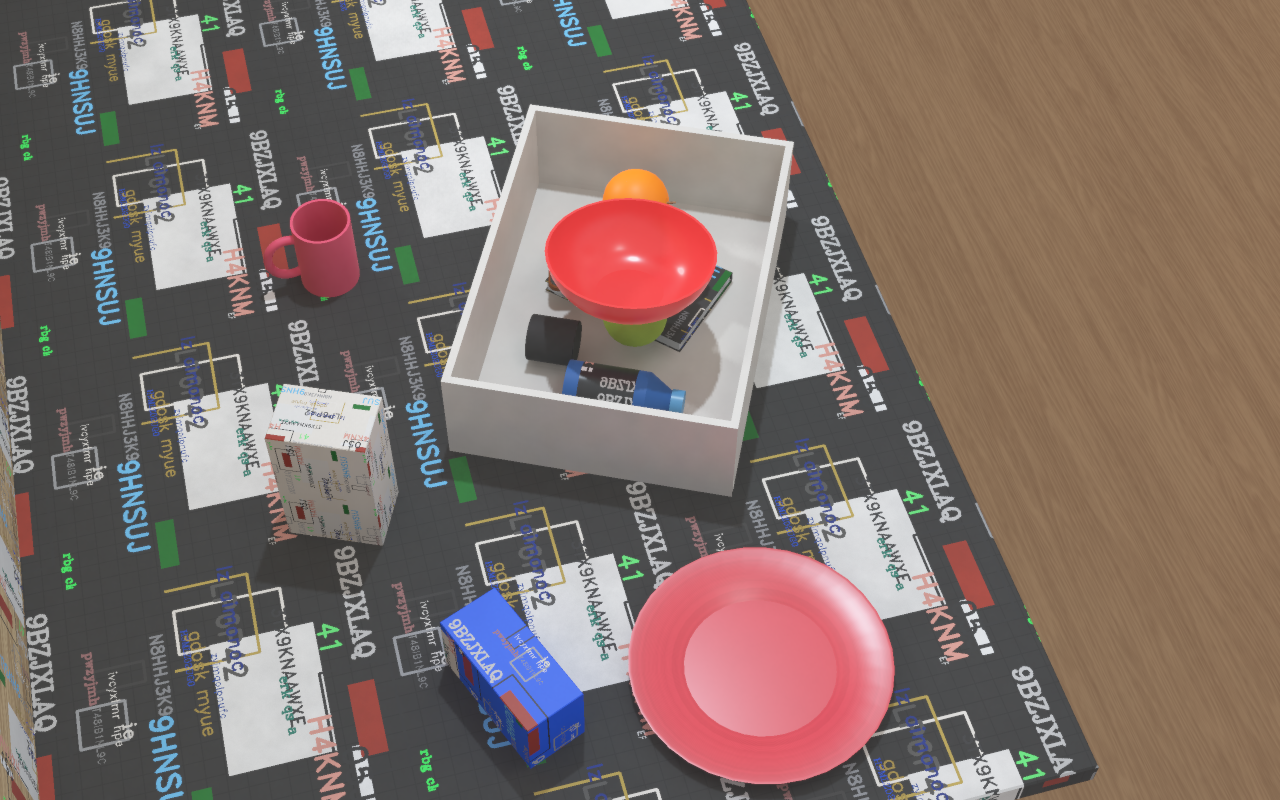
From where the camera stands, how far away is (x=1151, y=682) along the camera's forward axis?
8.748 feet

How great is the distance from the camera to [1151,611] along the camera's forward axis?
273.8 centimetres

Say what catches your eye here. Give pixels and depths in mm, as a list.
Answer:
- plate [761, 665]: 1744 mm
- box [333, 463]: 1716 mm

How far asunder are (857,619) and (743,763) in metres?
0.193

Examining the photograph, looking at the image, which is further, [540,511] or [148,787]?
[540,511]

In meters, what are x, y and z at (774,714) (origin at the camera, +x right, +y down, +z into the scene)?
(0.128, 0.298, 1.713)

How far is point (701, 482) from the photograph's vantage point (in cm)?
185.5

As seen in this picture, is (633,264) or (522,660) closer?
(522,660)

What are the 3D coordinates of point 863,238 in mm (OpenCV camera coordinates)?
(394, -285, 3184)

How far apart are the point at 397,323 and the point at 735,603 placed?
509 millimetres

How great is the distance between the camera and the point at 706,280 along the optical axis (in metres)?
1.842

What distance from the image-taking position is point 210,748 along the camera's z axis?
1690mm

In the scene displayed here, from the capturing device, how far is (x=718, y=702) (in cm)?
172.0

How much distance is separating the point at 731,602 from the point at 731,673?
0.078 meters

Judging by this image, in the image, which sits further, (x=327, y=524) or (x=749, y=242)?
(x=749, y=242)

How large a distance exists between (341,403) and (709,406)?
1.357ft

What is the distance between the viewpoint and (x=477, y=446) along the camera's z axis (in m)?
1.880

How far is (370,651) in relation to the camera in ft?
5.752
